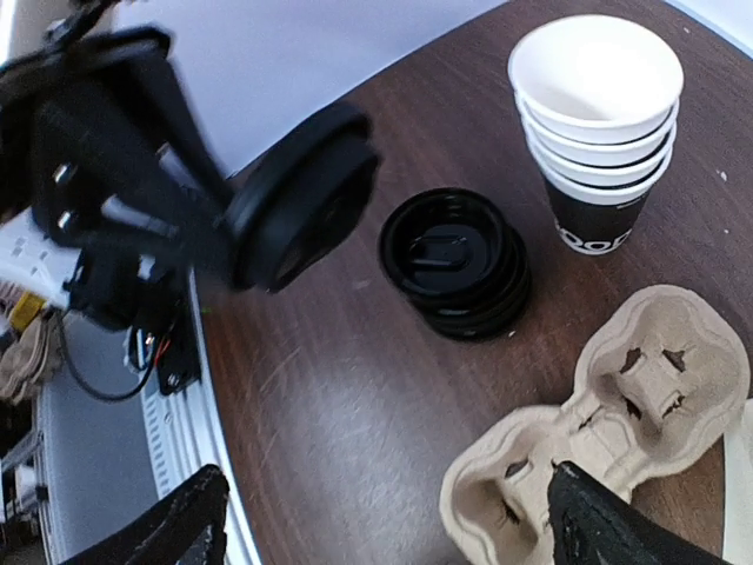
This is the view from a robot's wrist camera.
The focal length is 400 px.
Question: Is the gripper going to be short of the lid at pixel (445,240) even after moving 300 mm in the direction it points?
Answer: No

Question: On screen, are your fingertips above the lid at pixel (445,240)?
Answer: No

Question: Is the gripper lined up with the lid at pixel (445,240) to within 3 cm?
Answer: No

